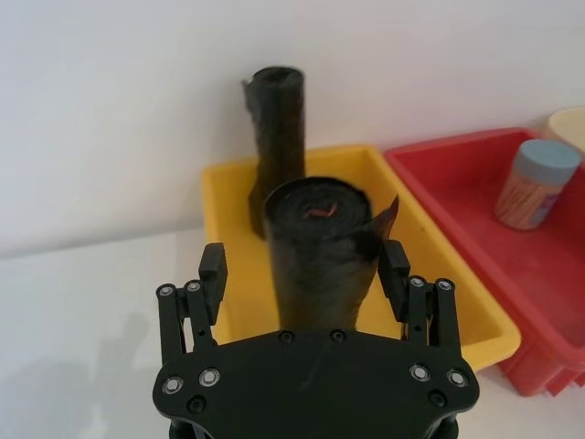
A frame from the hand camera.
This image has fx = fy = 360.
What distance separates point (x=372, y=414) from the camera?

approximately 9.6 centimetres

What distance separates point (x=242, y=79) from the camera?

approximately 32.2 centimetres

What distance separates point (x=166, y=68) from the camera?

approximately 30.5 centimetres

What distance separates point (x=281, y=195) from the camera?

approximately 17.4 centimetres

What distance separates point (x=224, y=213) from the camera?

approximately 39.0 centimetres

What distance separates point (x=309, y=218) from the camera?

approximately 16.3 centimetres

